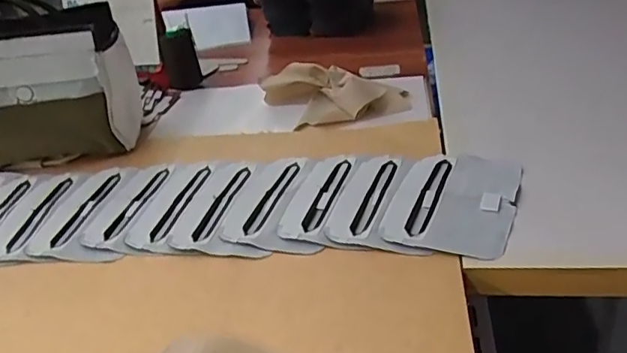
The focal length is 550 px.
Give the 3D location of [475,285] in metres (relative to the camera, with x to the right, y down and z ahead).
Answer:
(0.157, 0.106, 0.536)

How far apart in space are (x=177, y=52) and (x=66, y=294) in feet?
1.770

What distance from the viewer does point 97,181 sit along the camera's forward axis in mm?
747

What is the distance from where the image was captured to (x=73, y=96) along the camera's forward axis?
753 mm

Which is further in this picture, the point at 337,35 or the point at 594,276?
the point at 337,35

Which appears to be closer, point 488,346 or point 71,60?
point 71,60

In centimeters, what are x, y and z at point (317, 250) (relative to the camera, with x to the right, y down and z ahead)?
(0.4, 7.8, 58.3)

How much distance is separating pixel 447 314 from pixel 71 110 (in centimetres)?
57.6

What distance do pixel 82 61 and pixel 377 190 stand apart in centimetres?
42.7

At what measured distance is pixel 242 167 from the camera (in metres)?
0.739

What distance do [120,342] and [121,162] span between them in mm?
374

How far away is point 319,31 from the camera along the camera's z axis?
1205mm

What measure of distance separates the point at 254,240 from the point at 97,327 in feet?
0.582

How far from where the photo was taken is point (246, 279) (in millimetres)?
563

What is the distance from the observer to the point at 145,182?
737 mm

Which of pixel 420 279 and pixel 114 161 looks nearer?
pixel 420 279

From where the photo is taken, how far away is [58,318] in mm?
542

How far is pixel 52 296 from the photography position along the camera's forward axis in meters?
0.570

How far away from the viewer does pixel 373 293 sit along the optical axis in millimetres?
525

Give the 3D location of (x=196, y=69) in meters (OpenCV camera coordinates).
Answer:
(-0.214, -0.195, 1.004)

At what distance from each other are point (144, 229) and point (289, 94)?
1.246 ft

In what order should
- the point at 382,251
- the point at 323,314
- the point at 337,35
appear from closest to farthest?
1. the point at 323,314
2. the point at 382,251
3. the point at 337,35

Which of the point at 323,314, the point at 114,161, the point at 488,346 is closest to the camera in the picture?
the point at 323,314
